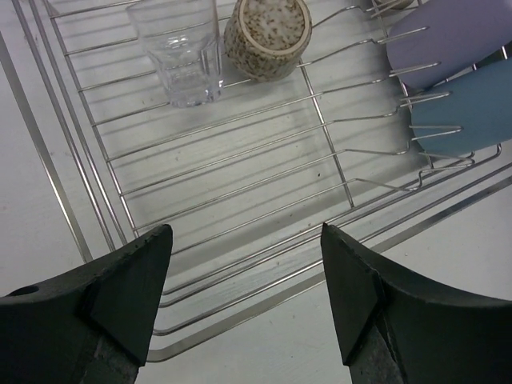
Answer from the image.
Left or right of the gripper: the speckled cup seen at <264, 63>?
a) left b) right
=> b
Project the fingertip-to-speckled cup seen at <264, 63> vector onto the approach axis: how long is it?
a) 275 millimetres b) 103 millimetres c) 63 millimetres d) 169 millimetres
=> d
